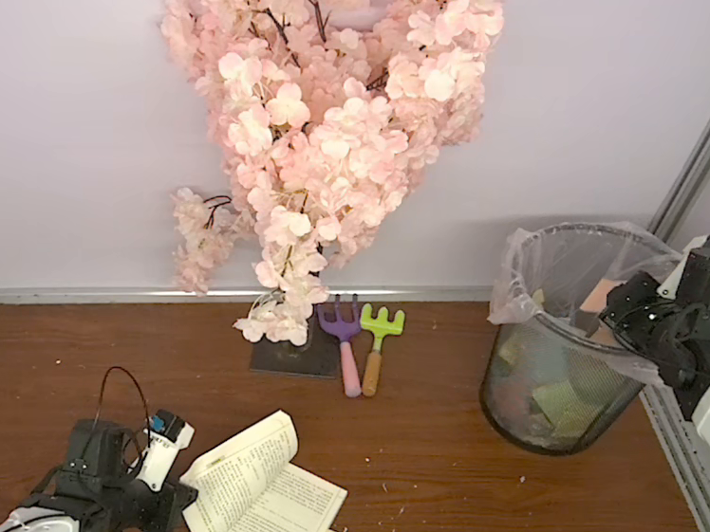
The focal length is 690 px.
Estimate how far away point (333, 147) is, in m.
0.64
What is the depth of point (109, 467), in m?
0.76
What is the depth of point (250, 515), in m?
0.95
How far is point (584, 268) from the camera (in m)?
0.98
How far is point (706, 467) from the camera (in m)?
1.06
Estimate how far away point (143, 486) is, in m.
0.82
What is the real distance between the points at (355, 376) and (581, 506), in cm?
37.5
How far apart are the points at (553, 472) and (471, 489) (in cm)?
12.7
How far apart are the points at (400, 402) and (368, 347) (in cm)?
11.3
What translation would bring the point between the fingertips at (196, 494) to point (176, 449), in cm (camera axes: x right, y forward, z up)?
-1.7, -7.8, 7.0
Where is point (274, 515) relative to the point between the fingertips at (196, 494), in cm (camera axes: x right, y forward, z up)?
10.6, 3.7, -3.6
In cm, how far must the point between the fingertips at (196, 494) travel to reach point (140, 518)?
12.4
